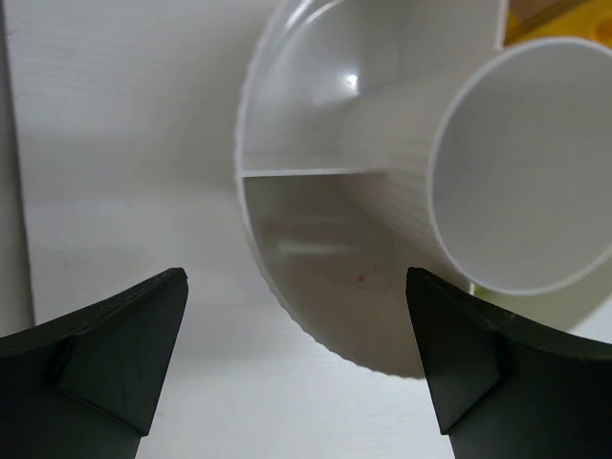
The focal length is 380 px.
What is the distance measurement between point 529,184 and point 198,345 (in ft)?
0.601

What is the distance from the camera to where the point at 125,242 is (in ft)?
0.632

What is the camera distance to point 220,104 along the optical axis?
0.182m

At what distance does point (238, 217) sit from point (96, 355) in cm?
11.7

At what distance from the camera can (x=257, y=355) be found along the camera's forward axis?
222 millimetres

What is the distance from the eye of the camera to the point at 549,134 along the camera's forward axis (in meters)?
0.120

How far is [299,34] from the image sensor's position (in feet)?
0.545

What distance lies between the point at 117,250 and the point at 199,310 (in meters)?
0.054

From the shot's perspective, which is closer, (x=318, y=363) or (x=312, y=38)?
(x=312, y=38)

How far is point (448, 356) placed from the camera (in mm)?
107

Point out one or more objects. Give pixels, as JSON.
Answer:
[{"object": "bowl", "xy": [316, 287]}]

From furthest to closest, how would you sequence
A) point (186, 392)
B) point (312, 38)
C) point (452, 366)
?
point (186, 392) > point (312, 38) > point (452, 366)

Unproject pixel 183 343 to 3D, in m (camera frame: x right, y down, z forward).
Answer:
(-0.072, 0.062, 0.213)

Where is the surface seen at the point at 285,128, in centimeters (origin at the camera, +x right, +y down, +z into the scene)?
(-1.1, -5.1, 18.0)

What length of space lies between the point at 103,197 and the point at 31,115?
1.85 inches

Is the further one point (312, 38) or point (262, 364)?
point (262, 364)

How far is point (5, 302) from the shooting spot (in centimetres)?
18.9

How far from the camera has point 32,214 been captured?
18.2 cm
